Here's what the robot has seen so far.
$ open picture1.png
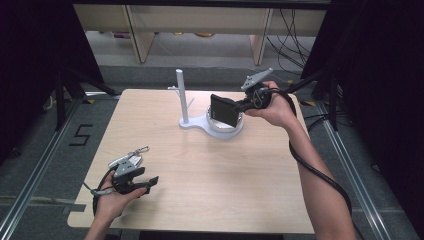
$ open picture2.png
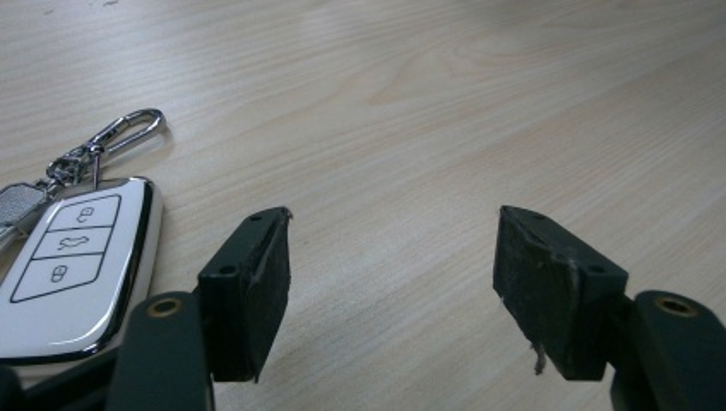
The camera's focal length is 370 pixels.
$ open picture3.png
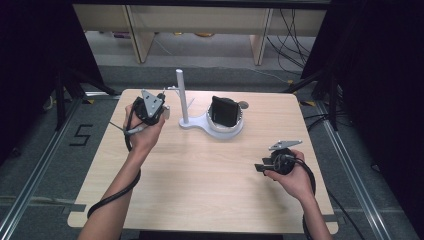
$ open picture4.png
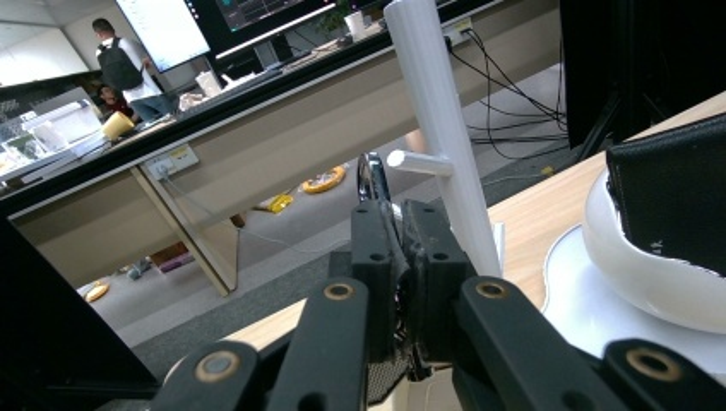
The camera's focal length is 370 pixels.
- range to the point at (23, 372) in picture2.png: 10 centimeters
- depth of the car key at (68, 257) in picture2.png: 12 centimeters
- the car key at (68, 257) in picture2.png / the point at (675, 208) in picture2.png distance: 25 centimeters
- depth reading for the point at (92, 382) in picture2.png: 6 centimeters
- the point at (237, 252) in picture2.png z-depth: 7 centimeters
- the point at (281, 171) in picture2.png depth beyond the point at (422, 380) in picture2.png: 4 centimeters
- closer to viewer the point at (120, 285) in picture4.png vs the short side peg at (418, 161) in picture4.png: The short side peg at (418, 161) in picture4.png
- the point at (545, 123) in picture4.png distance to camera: 199 centimeters
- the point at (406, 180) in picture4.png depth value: 207 centimeters
